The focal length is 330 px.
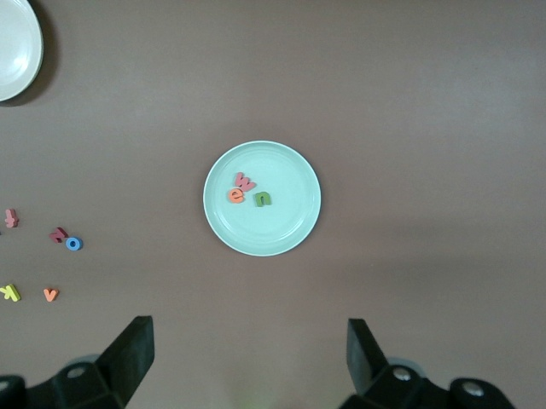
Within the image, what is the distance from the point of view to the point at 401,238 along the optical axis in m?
0.593

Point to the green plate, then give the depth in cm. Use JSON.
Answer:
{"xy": [290, 230], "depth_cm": 58.5}

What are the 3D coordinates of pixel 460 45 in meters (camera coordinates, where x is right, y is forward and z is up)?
(0.303, 0.536, 0.263)

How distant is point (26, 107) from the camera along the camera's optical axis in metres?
0.560

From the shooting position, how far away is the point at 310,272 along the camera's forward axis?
0.607m

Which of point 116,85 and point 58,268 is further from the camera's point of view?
point 58,268

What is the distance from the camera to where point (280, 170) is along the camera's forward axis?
0.567 m

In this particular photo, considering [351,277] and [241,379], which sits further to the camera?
[241,379]

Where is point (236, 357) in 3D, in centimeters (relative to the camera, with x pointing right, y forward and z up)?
(-7.5, 64.0, -29.6)

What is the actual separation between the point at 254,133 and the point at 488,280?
1.658ft

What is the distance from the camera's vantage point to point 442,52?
1.764ft

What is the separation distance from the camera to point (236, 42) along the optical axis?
53.8 cm

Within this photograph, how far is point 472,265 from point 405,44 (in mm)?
407

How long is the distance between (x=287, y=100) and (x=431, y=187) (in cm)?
29.3

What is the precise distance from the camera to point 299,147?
0.567m

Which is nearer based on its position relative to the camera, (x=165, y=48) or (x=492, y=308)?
(x=165, y=48)

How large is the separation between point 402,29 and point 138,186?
1.696 feet

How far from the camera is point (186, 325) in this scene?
0.630 metres
